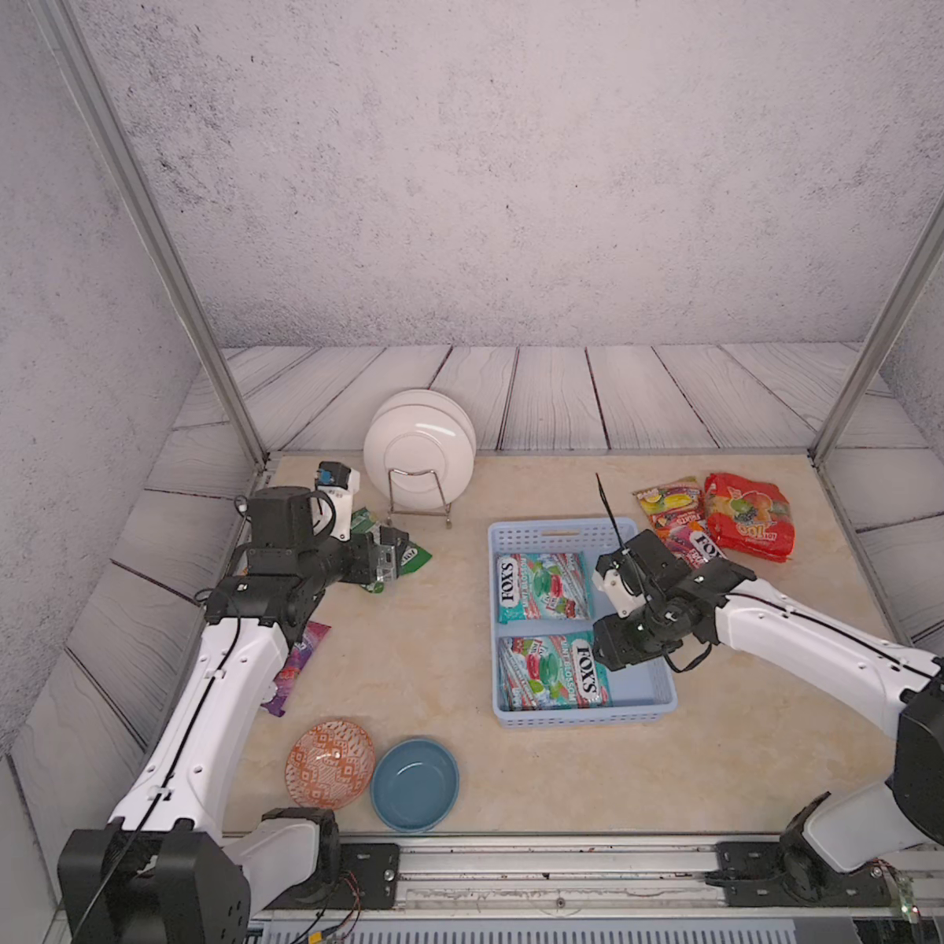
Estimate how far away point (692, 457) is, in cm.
123.3
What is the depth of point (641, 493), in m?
1.14
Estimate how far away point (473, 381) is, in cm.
113.0
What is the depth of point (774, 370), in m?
1.12
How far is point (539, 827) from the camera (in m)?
0.79
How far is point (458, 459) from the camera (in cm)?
104.8
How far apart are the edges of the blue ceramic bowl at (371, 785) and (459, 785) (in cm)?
11.7
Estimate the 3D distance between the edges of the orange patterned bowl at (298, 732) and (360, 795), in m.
0.12
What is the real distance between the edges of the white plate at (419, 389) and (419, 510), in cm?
21.9
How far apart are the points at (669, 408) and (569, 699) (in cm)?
61.3
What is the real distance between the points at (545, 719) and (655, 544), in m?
0.33
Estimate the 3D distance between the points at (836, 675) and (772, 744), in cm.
42.9
